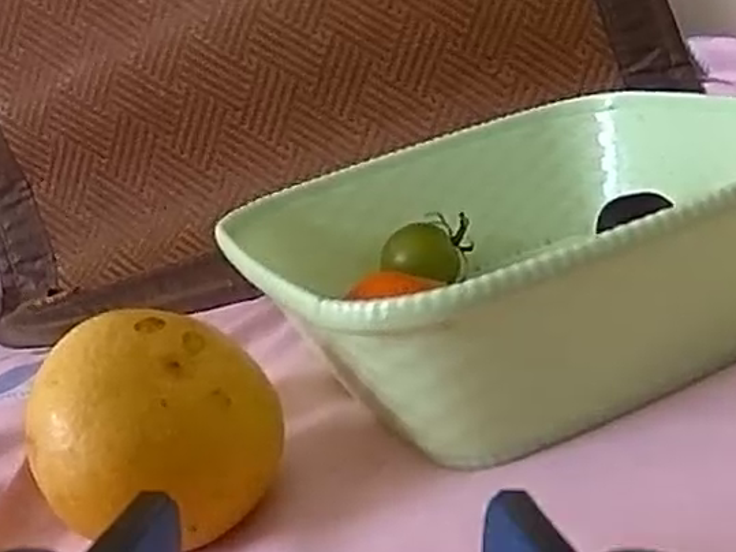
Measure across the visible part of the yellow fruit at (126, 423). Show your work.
Actual size ≈ 6.4 cm
Endpoints: (27, 410), (281, 445)
Apparent size = √((281 - 27)² + (445 - 410)²) = 256 px
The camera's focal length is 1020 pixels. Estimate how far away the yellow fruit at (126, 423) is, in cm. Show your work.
Depth = focal length × actual size / apparent size = 1020 × 6.4 / 256 = 25.5 cm
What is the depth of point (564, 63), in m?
0.499
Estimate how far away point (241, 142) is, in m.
0.531
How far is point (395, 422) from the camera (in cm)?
26.3
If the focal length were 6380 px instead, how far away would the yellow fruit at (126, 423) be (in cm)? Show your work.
Depth = focal length × actual size / apparent size = 6380 × 6.4 / 256 = 159.5 cm
